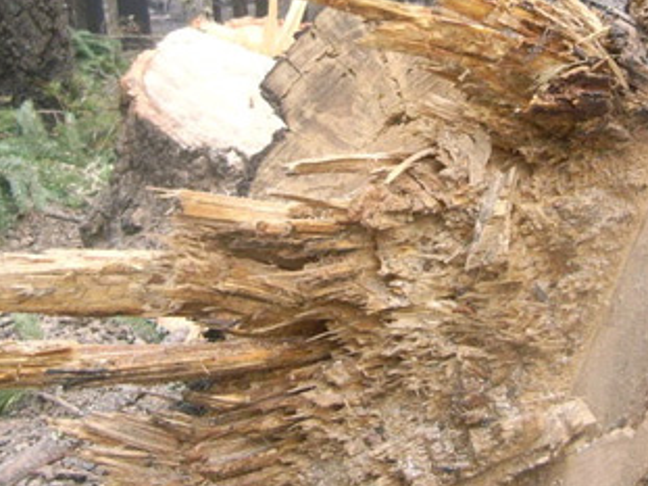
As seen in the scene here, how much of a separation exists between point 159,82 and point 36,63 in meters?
2.59

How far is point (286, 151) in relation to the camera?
9.63 ft

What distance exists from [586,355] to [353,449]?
521 mm

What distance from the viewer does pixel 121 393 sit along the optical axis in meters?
3.61

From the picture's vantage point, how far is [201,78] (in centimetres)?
449

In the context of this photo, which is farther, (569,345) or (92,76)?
(92,76)

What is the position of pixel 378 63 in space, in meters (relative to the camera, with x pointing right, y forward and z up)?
(0.14, 2.87, 0.46)

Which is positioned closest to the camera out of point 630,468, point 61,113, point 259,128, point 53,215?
point 630,468

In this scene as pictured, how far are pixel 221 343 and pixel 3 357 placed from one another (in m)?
0.45

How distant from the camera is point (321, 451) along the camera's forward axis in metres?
2.31

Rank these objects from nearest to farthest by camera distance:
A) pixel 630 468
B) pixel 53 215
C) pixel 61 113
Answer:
pixel 630 468, pixel 53 215, pixel 61 113

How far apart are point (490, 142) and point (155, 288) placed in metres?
0.77

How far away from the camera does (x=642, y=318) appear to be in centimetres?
217

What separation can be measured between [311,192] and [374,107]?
1.03ft

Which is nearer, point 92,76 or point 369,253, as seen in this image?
point 369,253

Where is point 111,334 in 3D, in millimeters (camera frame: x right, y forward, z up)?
(-798, 4119, -346)

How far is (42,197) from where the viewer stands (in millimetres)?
5361

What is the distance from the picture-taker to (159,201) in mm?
4372

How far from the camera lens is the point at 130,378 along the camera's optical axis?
7.26ft

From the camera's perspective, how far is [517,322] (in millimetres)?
2204

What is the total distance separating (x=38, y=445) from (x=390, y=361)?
1.32 m

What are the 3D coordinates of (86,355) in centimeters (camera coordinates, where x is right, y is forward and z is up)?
(-47, 217, -22)

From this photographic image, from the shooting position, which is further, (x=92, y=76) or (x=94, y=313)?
(x=92, y=76)
